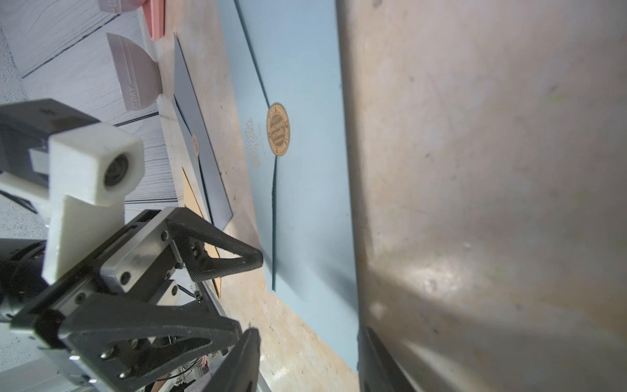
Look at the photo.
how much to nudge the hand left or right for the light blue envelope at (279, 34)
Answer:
14 mm left
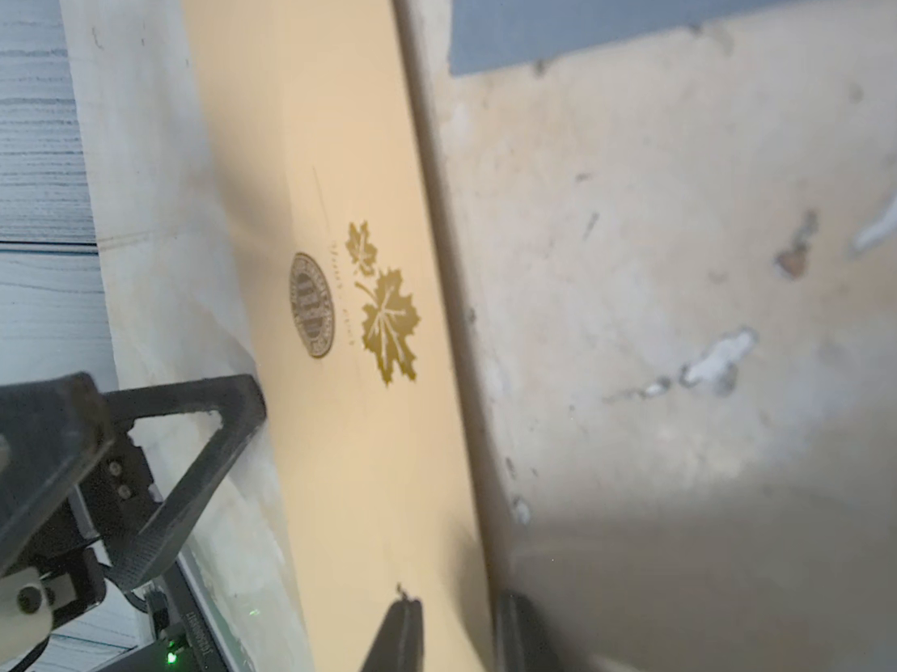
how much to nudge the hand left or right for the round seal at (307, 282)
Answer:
38 mm left
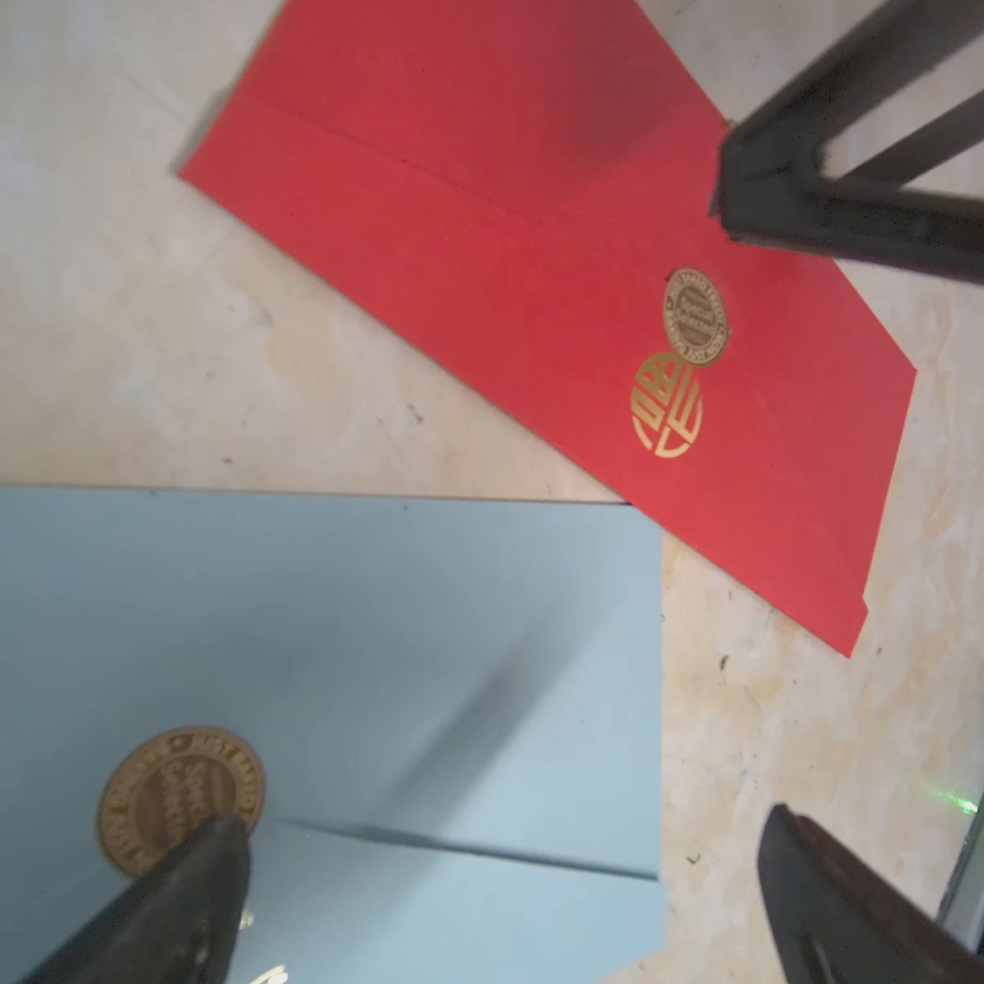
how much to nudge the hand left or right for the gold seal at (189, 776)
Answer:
50 mm left
